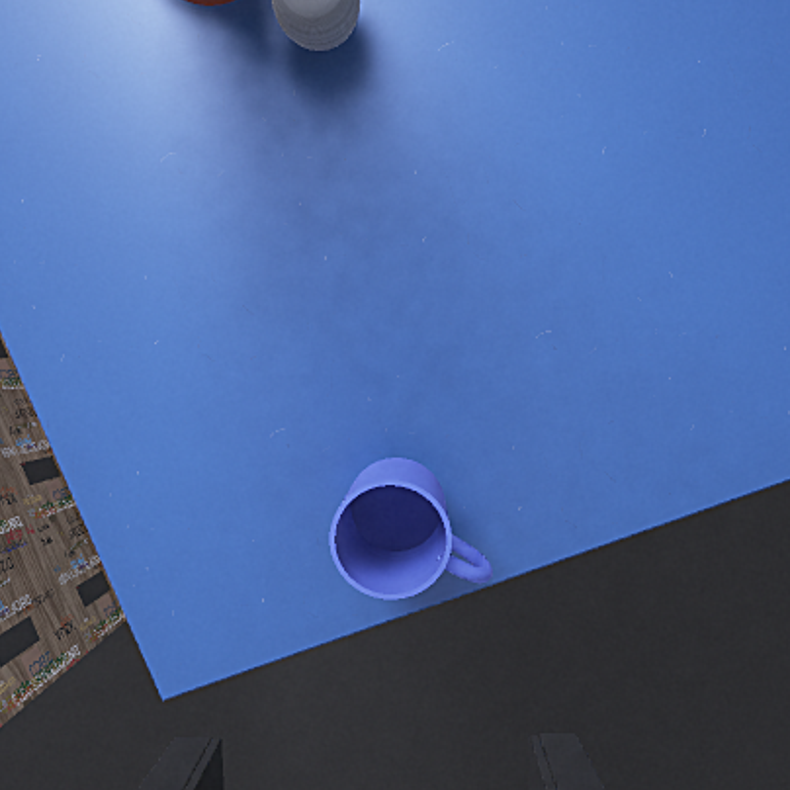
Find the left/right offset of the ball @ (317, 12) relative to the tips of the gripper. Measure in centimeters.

5 cm to the left.

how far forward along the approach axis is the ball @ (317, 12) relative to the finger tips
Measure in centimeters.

29 cm.

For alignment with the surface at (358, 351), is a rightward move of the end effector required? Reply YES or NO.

NO.

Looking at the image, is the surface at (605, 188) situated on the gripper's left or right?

Right.

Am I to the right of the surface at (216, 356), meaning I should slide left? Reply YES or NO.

YES.

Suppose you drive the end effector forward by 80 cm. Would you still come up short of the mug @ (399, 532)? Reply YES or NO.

NO.

